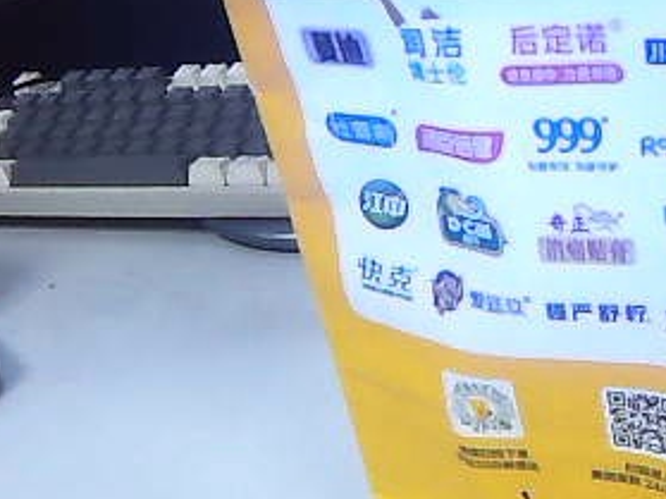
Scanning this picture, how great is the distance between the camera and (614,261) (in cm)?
22.0

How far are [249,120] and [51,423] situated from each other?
0.746 ft

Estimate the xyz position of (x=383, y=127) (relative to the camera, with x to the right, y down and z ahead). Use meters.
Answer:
(0.011, -0.027, 0.244)

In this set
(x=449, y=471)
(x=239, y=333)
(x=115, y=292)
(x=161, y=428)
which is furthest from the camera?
(x=115, y=292)

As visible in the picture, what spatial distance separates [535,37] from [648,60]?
0.023 metres

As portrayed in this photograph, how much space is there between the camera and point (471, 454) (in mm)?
279

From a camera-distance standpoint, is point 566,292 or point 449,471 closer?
point 566,292

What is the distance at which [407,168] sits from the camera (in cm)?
24.5

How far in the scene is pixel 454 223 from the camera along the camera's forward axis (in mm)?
244

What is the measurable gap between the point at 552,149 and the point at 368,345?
90mm

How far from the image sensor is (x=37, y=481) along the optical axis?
1.450ft

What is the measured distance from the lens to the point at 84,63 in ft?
2.640

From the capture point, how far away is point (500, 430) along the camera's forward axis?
0.267 m

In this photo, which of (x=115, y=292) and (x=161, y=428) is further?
(x=115, y=292)

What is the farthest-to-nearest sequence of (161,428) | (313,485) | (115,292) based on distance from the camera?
(115,292) > (161,428) > (313,485)

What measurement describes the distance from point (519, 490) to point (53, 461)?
0.788 feet

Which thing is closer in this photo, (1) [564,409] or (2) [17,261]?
(1) [564,409]

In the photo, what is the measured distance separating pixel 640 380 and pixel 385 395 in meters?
0.082

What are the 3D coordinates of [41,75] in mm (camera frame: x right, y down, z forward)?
(-199, -119, 790)

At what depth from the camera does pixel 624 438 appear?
24.1 cm

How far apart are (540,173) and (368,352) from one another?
8.5cm

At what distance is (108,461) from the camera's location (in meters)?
0.442

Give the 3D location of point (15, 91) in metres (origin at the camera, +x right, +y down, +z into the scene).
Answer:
(-0.209, -0.104, 0.763)
